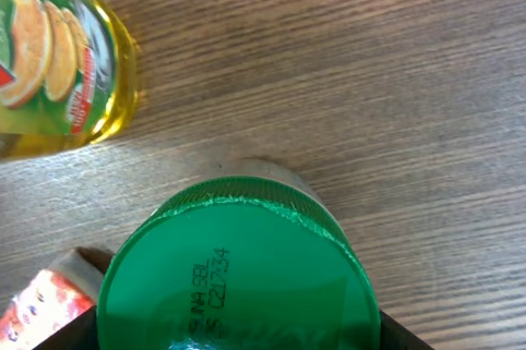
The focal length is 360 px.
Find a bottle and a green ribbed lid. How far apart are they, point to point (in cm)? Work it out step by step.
Bottle: pixel (14, 68), depth ≈ 8.5 cm
Green ribbed lid: pixel (237, 304), depth ≈ 7.2 cm
Gap in the image plane ≈ 7.5 cm
Depth gap = 8.5 − 7.2 = 1.3 cm
Distance = √(gap in the image plane² + depth gap²) = √(7.5² + 1.3²) = 7.6 cm
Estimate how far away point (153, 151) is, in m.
0.160
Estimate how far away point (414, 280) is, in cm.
16.0
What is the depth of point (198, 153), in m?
0.158
